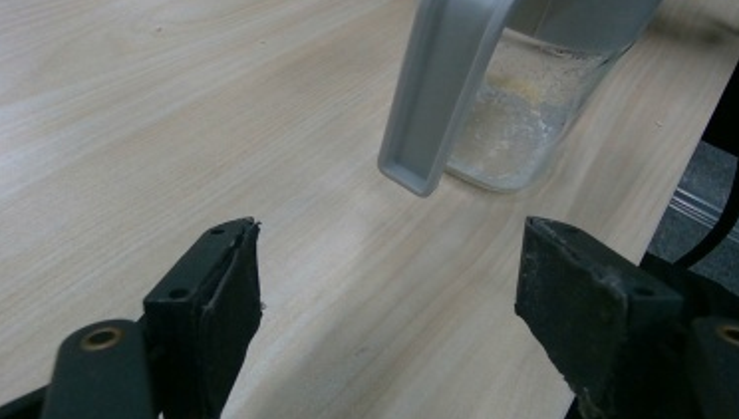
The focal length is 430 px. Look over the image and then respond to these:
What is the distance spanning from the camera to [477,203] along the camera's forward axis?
0.595 feet

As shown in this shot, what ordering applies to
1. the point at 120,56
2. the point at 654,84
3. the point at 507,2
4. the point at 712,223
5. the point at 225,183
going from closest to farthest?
the point at 507,2 < the point at 225,183 < the point at 120,56 < the point at 654,84 < the point at 712,223

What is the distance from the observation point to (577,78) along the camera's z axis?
140 mm

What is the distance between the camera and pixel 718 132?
1.082 metres

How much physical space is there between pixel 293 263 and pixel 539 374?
8.9 cm

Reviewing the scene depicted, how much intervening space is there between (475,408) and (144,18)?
0.809 feet

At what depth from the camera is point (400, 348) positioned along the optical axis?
0.138m

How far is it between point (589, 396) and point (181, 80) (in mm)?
204

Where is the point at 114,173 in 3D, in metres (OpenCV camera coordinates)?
(-0.099, -0.014, 0.164)

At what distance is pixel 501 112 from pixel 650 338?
10.4cm

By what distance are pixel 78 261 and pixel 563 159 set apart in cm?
20.4

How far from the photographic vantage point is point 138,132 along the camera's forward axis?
0.179 metres

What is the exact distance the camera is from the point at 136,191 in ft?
0.526

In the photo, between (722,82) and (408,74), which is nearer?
(408,74)

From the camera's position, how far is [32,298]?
13.0 cm

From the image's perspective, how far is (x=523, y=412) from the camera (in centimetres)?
13.1

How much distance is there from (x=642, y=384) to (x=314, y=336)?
0.092 metres

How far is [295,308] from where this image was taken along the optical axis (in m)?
0.141

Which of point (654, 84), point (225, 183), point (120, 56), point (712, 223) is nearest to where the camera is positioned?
point (225, 183)

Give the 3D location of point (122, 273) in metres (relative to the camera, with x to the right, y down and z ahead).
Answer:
(-0.082, 0.021, 0.140)

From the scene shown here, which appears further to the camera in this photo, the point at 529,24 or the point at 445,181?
the point at 445,181

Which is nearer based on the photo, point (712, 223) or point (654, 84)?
point (654, 84)

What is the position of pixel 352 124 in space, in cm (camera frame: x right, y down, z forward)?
(-0.8, -4.0, 20.1)
